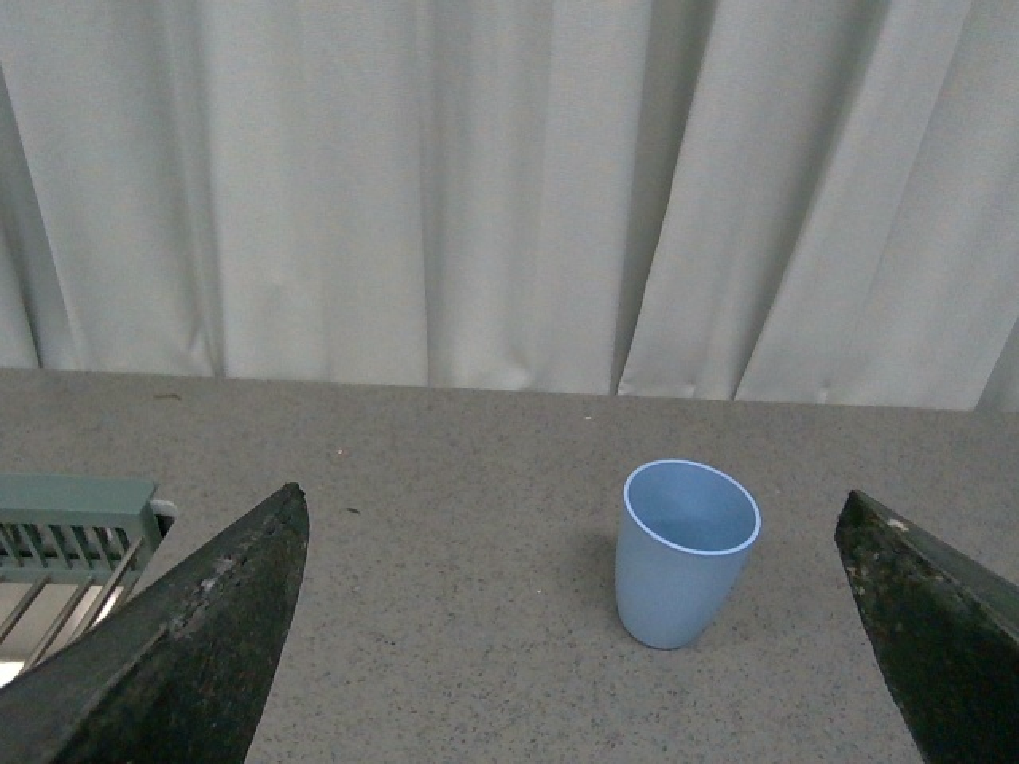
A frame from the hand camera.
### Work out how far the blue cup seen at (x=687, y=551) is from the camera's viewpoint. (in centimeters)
33.8

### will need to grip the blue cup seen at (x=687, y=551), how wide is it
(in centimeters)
7.4

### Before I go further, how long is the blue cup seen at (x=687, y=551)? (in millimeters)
117

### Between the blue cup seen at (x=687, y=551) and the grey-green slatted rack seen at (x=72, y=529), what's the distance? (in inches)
17.9

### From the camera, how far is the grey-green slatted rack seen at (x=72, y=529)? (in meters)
0.483

